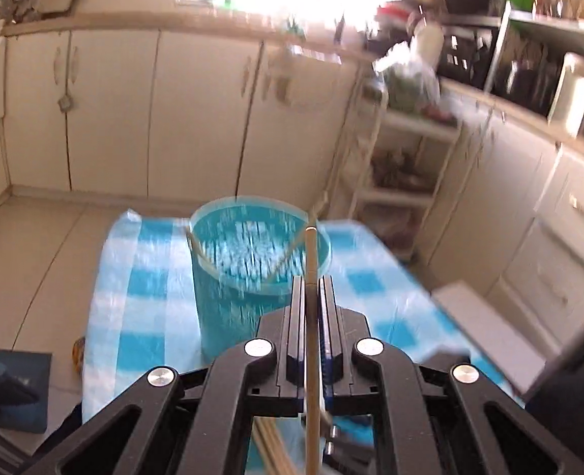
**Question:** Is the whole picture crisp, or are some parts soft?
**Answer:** Much of it looks soft and hazy, especially the background.

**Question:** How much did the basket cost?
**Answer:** The photo can't tell me that.

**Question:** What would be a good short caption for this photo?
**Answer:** Gripper holding a wooden stick near a teal basket

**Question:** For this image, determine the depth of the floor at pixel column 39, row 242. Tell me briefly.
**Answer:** Depth: 35.6 inches.

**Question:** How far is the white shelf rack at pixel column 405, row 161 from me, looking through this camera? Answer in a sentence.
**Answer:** It's about 44.6 inches away.

